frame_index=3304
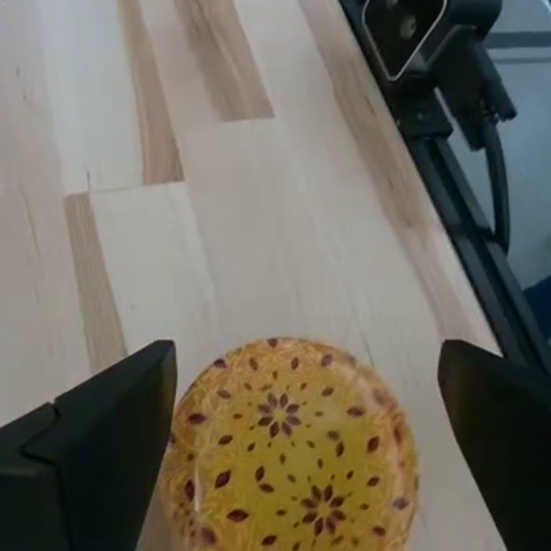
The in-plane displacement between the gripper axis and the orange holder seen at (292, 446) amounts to 0 cm left and 2 cm down.
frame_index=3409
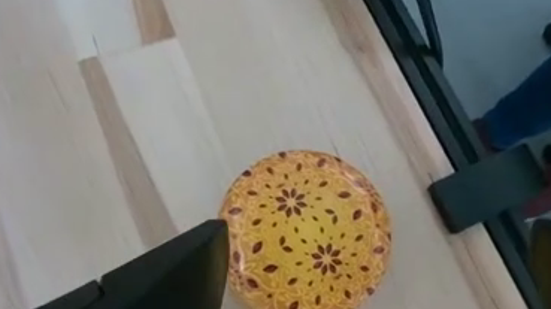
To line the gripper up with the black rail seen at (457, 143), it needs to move 5 cm right.
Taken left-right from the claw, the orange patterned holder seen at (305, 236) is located 2 cm left.
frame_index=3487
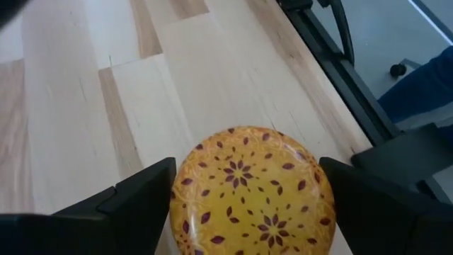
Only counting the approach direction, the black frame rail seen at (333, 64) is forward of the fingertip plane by 7 cm.
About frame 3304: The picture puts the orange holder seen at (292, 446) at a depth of 12 cm.
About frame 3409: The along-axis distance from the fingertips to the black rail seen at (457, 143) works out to 14 cm.
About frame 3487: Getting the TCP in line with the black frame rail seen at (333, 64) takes 6 cm right and 4 cm up.
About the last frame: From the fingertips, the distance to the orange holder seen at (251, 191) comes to 3 cm.
